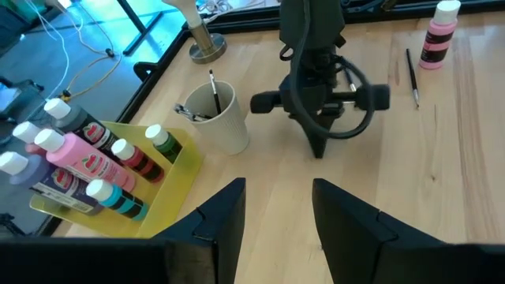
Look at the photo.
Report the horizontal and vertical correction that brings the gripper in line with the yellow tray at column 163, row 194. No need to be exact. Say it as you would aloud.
fourteen centimetres to the left / fourteen centimetres down
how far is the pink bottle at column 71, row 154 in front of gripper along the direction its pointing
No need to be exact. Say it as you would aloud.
twenty-four centimetres
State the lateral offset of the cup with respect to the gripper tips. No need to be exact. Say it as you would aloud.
six centimetres to the left
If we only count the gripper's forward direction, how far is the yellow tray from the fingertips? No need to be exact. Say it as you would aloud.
twenty-two centimetres
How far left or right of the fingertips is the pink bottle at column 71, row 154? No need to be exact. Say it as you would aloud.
twenty-seven centimetres to the left
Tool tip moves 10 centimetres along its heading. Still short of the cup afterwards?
yep
